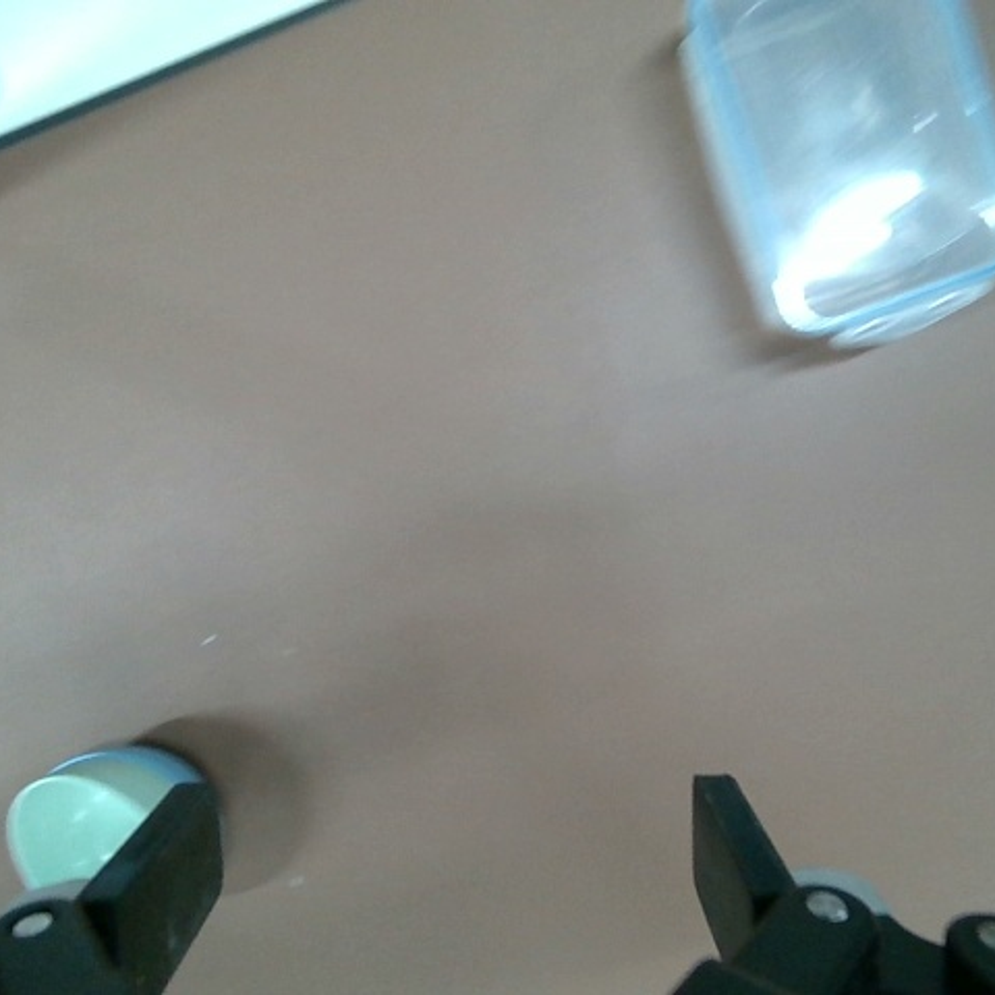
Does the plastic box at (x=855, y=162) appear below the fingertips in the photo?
no
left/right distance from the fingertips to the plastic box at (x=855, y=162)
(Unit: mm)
215 millimetres to the right
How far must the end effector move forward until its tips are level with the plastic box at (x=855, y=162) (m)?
0.327 metres
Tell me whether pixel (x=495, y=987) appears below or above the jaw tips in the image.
below
